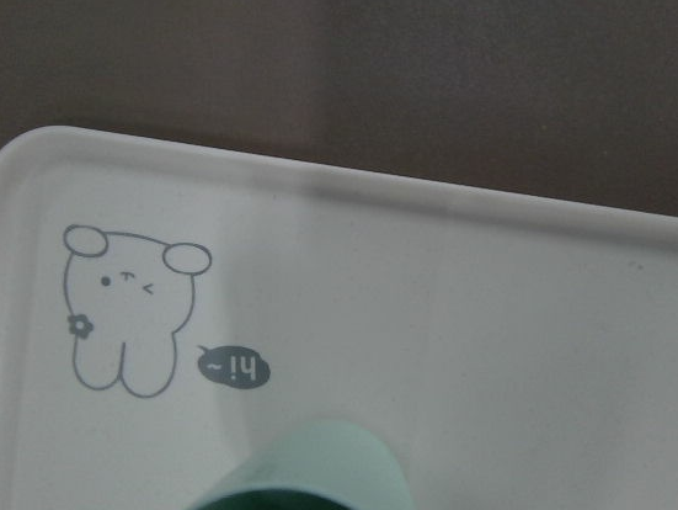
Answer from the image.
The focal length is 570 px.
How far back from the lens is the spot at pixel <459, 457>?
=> 0.21 m
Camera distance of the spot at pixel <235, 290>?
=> 0.22 m
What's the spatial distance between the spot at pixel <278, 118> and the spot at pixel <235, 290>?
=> 0.07 m
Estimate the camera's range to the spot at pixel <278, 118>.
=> 0.22 m
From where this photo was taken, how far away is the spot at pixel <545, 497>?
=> 0.21 m
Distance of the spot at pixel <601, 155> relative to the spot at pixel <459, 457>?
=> 0.12 m
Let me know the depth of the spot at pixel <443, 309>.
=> 0.21 m
